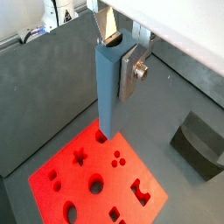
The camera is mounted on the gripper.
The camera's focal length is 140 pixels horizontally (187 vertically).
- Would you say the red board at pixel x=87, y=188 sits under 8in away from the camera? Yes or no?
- no
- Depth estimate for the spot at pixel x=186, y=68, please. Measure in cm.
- approx. 54.6cm
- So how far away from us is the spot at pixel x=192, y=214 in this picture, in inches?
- approx. 13.0in
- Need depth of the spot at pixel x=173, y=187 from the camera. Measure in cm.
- approx. 35.9cm
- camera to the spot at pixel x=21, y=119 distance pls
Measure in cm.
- approx. 36.5cm
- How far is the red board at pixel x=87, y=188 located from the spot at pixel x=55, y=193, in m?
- approx. 0.071m
